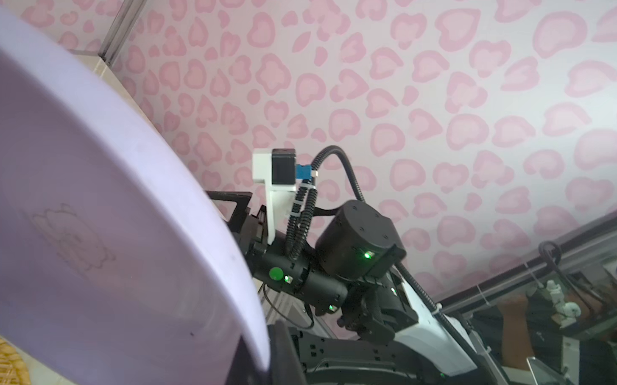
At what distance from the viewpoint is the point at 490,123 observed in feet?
2.010

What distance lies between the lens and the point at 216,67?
2.230 ft

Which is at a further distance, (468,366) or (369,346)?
(369,346)

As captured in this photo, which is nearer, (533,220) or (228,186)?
(533,220)

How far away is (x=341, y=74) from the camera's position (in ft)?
2.078

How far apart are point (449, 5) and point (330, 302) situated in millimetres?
557

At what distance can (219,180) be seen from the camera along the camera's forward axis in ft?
2.553

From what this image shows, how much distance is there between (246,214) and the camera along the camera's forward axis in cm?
36.5

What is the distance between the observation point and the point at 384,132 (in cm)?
65.5

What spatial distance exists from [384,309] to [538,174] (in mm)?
493

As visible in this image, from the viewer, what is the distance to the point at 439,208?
682 millimetres

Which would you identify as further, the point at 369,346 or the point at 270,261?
the point at 369,346

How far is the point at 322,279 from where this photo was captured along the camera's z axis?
318 millimetres

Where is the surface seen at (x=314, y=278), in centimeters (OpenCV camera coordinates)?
(0.4, 8.6, 31.5)

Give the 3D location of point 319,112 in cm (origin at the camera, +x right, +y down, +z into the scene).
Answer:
(2.0, -17.7, 66.8)

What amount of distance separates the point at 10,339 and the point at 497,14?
75.4cm

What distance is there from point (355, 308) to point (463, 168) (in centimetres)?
45.1

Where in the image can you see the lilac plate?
(43,184)
